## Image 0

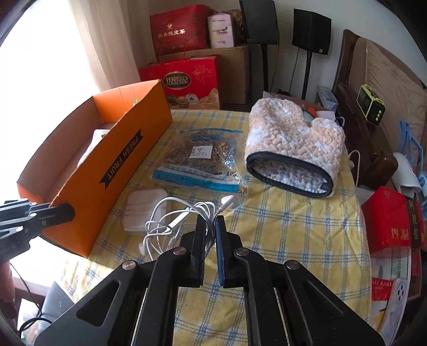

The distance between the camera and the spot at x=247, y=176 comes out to 20.9 cm.
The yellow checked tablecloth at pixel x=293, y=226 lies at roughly 16.0 cm from the camera.
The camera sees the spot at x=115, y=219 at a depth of 18.7 cm.
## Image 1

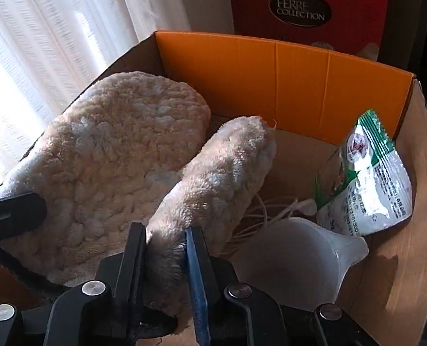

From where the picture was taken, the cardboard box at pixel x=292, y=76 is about 22.6 cm away.
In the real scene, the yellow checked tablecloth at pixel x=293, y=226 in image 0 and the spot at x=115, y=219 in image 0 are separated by 22.0 cm, point to point.
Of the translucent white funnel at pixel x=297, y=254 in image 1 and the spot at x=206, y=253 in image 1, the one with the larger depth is the translucent white funnel at pixel x=297, y=254 in image 1.
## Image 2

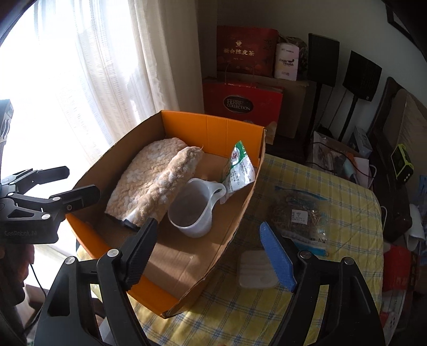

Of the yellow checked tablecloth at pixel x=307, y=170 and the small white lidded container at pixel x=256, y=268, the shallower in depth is the small white lidded container.
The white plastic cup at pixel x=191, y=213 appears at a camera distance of 25.9 cm.
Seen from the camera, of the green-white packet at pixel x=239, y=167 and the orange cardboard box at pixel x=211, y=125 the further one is the orange cardboard box.
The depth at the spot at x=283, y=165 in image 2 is 32.2 cm.
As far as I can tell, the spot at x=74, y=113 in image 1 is 16.7 cm from the camera.
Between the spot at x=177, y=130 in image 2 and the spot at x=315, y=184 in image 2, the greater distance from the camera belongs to the spot at x=177, y=130 in image 2.
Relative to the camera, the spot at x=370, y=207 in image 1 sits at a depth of 17.2 cm.
